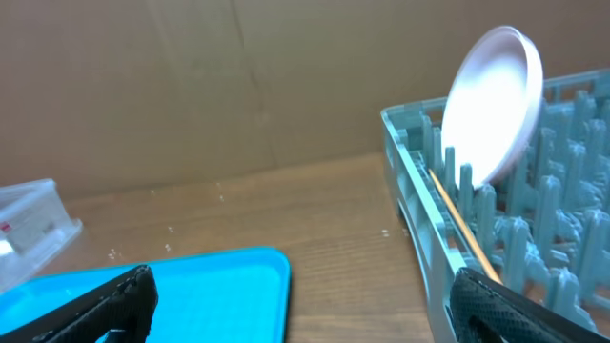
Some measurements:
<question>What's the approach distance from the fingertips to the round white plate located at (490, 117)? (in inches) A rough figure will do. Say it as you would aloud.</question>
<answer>Eleven inches</answer>
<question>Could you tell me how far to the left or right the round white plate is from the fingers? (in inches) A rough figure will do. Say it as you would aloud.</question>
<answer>Right by nine inches</answer>
